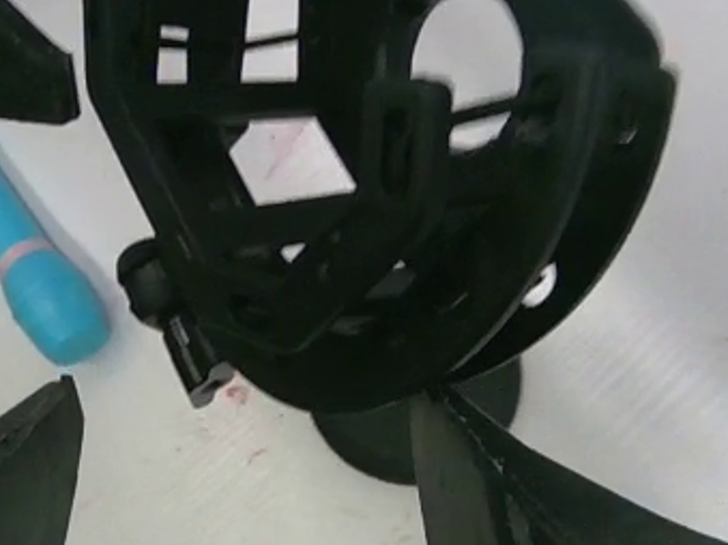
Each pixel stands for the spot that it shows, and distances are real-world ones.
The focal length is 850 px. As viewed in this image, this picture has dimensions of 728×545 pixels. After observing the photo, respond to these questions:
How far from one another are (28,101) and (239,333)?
0.173 ft

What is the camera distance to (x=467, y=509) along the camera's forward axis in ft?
0.357

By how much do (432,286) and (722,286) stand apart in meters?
0.318

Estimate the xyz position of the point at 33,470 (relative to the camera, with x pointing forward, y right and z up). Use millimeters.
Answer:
(115, -47, -28)

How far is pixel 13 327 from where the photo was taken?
1.652 feet

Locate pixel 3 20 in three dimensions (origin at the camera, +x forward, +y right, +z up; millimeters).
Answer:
(126, -56, 39)

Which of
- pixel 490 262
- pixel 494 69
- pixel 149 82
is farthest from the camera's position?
pixel 494 69

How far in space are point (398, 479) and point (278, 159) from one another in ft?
0.617

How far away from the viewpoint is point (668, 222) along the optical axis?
1.375ft

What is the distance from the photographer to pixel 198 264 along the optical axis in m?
0.151

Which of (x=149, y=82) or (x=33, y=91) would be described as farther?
(x=149, y=82)

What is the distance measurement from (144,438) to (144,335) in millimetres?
59

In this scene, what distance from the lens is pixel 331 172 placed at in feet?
1.537

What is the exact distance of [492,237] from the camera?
0.398ft

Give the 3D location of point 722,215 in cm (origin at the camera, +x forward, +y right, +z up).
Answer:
(41.4, 16.7, 2.7)

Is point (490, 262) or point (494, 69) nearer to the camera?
point (490, 262)

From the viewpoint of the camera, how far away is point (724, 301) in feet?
1.333

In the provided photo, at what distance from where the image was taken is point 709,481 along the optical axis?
15.48 inches

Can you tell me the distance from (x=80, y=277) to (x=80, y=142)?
0.310 ft

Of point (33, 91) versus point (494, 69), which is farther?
point (494, 69)

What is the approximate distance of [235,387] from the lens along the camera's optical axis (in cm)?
45.9

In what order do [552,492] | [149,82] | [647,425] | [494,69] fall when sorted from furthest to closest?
[494,69], [647,425], [149,82], [552,492]
